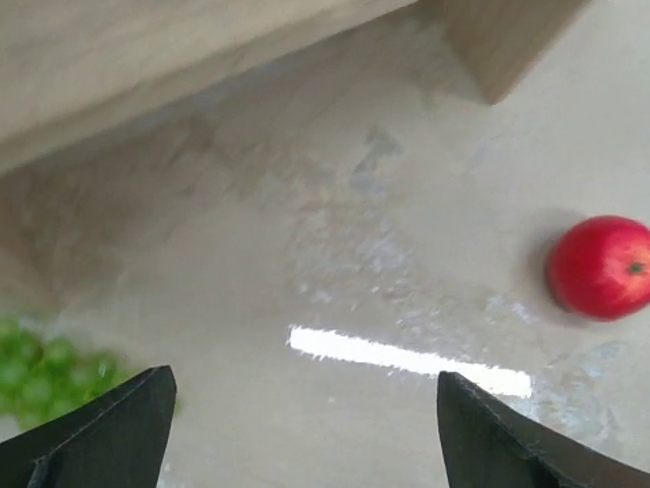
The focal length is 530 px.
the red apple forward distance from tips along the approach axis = 0.17 metres.
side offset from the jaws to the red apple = Right by 0.20 metres.
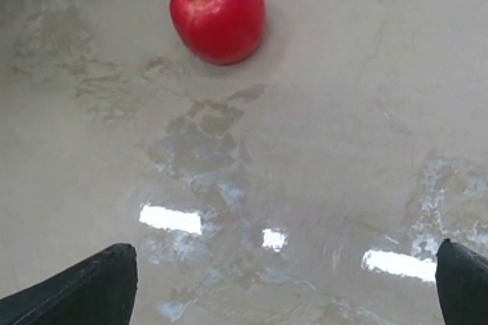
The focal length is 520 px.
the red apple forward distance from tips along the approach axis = 0.28 metres.
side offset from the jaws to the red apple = Left by 0.05 metres.
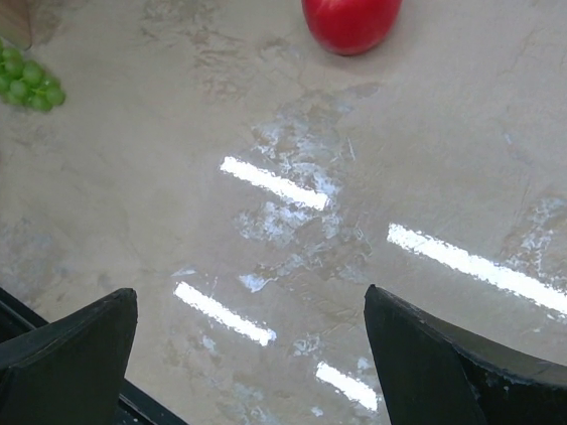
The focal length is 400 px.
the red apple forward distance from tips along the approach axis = 0.23 metres.
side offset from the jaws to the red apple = Right by 0.07 metres.
